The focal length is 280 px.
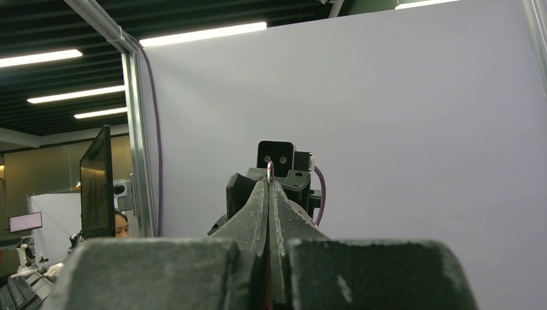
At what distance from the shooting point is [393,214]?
65.1 centimetres

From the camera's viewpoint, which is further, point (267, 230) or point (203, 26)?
point (203, 26)

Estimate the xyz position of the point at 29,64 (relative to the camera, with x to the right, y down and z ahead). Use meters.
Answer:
(-2.616, -0.978, 2.971)

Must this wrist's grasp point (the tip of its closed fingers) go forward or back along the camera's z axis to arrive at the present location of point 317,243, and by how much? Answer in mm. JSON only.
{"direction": "back", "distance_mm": 115}

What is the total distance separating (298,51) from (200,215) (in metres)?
0.470

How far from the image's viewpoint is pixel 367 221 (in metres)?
0.650

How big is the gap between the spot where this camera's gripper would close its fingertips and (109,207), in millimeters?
457

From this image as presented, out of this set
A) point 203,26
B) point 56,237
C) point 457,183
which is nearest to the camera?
point 457,183

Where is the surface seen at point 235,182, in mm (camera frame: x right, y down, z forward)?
(-23, 16, 170)

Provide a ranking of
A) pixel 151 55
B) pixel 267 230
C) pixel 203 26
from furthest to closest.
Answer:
1. pixel 203 26
2. pixel 151 55
3. pixel 267 230

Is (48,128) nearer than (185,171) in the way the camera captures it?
No

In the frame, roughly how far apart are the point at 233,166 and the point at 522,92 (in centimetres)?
73.7

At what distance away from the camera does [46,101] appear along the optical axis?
3655 millimetres

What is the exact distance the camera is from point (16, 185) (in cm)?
436.2

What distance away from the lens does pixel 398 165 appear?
664mm

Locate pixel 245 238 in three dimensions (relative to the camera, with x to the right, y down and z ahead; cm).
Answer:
(-0.8, 2.3, 7.8)

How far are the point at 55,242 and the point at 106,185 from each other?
432.4cm

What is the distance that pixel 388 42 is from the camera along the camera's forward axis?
69.9 cm

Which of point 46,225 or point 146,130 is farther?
point 46,225

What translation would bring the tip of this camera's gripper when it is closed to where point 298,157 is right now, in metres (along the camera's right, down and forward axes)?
(0.032, -0.016, 0.168)

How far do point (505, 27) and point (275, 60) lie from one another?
59.2 cm

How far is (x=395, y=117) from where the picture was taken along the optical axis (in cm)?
67.7

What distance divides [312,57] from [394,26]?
0.746 feet

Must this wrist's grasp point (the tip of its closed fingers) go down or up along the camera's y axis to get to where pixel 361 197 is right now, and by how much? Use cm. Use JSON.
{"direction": "down", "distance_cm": 8.1}

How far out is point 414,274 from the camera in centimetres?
3.2

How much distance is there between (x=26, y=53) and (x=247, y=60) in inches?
127.83

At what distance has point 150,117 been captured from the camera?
68.9 centimetres
